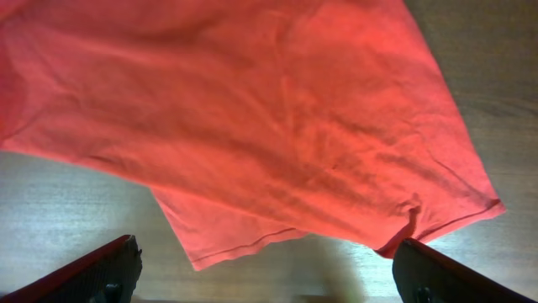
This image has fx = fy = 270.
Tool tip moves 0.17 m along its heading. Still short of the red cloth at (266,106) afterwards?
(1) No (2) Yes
(2) Yes
